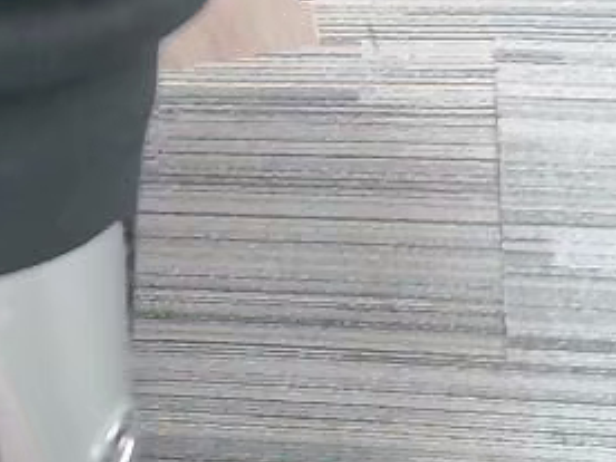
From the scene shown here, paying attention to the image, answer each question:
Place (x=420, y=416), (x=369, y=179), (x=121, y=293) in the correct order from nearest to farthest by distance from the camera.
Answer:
1. (x=121, y=293)
2. (x=420, y=416)
3. (x=369, y=179)

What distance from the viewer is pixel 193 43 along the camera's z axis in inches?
25.90

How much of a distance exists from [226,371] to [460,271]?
21.8 centimetres

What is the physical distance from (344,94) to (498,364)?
279 mm

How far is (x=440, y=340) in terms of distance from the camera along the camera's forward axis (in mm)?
604

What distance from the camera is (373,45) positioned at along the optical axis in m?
0.689

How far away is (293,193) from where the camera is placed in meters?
0.647

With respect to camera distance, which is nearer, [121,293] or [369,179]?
[121,293]

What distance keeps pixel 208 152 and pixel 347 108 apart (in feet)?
0.457

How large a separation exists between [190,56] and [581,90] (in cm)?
37.3

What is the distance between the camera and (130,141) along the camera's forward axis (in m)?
0.064

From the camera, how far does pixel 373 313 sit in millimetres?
612

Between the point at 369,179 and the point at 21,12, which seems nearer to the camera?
the point at 21,12

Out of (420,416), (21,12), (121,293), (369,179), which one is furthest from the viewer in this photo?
(369,179)

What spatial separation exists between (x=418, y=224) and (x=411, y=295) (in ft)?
0.212

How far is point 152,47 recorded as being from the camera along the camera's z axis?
0.196 feet

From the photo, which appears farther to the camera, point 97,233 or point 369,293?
point 369,293

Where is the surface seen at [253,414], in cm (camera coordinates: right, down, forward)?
(-4.6, 14.9, 59.2)

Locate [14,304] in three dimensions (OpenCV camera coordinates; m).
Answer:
(-0.026, 0.007, 0.062)

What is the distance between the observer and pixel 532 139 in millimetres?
655

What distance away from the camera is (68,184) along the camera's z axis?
60mm

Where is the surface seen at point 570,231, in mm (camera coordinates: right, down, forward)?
(226, -1, 628)

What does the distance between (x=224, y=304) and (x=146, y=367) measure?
84mm
